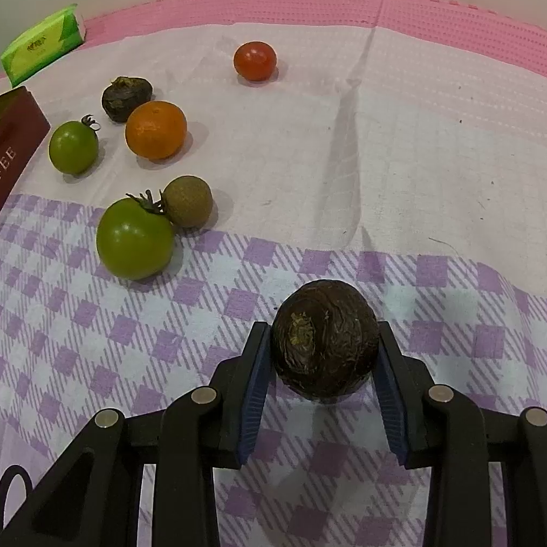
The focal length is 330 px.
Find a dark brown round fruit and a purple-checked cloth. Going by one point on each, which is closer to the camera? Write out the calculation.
Dark brown round fruit: at (324, 339), depth ~ 10.1 cm
Purple-checked cloth: at (537, 339), depth ~ 12.3 cm
Compare the depths: 10.1 < 12.3
Closer: dark brown round fruit
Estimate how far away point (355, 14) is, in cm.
28.8
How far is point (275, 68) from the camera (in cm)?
22.7
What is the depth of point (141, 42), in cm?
28.5
